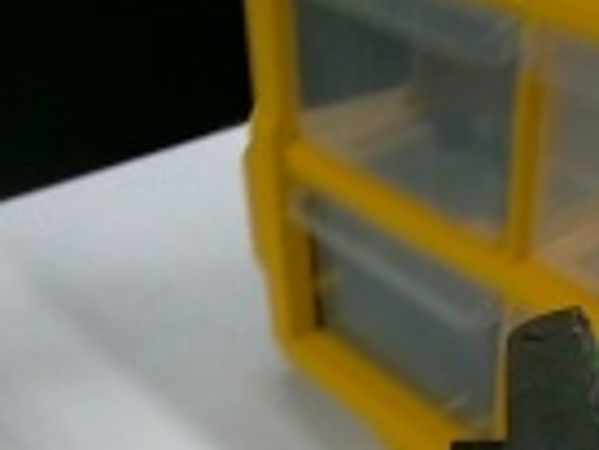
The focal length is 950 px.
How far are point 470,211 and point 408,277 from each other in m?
0.040

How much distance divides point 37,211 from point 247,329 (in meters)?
0.179

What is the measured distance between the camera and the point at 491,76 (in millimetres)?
291

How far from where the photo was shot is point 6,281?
21.37 inches

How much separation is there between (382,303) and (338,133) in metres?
0.073

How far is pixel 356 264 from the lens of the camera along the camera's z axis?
40.2 centimetres

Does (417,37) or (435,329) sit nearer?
(417,37)

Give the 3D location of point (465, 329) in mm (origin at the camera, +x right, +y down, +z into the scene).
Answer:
(61, 38, 346)

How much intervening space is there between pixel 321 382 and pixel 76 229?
0.214m

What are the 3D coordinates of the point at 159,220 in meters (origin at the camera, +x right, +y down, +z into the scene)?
(-0.077, -0.001, 0.591)

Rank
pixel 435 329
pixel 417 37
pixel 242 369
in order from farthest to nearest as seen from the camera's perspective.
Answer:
1. pixel 242 369
2. pixel 435 329
3. pixel 417 37

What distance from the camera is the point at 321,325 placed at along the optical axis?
444 mm

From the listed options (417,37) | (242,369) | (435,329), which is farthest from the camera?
(242,369)

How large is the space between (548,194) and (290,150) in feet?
0.434

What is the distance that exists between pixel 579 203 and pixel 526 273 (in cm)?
3.4

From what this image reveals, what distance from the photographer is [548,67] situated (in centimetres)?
26.1

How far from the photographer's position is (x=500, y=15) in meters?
0.275

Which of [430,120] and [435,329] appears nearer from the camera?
[430,120]

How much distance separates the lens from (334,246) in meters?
0.410

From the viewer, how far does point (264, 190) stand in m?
0.410

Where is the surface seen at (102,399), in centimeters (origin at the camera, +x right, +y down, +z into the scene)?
(-8.5, 8.0, 45.4)

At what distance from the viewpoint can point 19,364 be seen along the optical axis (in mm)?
480
